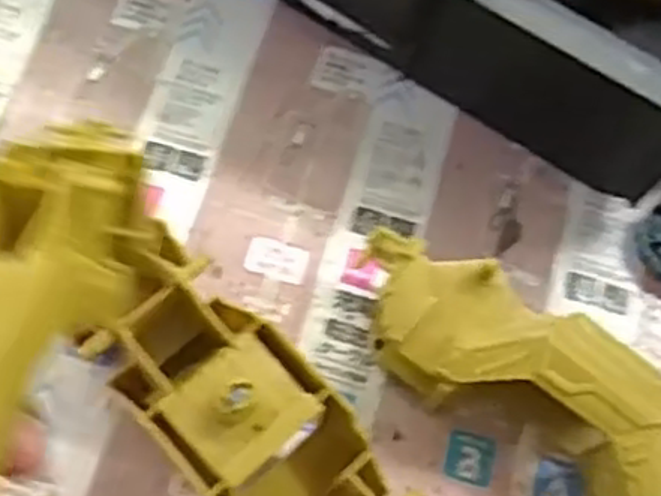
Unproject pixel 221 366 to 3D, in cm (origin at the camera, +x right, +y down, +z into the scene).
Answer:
(-3.9, 4.2, 34.6)

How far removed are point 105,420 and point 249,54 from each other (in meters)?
0.18

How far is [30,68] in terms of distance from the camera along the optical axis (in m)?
0.43

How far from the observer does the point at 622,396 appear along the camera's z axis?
346 mm

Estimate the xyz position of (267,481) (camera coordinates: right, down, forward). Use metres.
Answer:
(-0.023, 0.084, 0.357)

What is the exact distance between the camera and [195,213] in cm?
41.3

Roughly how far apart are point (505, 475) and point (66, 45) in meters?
0.26

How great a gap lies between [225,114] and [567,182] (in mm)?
155

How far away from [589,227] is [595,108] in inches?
2.05

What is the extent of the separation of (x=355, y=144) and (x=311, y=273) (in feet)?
0.21

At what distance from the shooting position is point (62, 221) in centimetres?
28.0

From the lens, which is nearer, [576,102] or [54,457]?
[54,457]

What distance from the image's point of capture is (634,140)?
0.42m

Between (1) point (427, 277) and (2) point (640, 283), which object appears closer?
(1) point (427, 277)

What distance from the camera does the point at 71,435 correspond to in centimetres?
37.6

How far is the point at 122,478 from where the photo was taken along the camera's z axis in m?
0.38

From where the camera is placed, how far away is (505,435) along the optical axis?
0.40 m

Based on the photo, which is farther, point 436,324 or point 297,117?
point 297,117

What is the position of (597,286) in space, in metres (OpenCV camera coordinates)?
(0.114, 0.016, 0.425)

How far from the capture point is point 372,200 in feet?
1.41

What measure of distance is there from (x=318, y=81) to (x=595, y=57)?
139 millimetres
